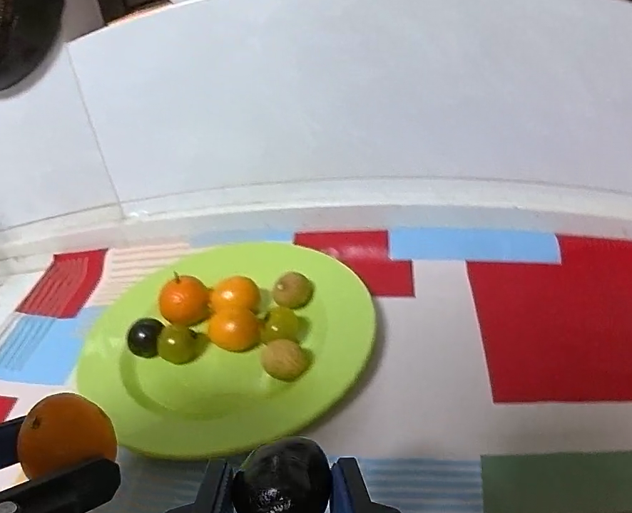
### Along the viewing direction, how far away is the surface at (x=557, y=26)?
28.2 cm

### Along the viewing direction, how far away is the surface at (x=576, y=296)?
31.0 cm

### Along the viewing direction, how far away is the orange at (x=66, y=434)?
12.7 cm

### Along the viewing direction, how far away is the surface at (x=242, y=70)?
34.7 cm

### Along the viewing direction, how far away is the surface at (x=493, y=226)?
37.2 cm

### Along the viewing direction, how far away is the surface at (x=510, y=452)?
20.9 cm

